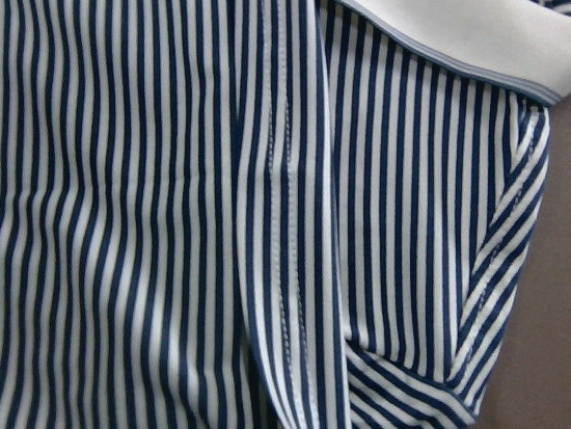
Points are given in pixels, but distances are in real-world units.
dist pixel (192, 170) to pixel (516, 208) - 12.4 cm
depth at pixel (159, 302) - 17.6 cm
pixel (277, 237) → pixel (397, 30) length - 9.5 cm
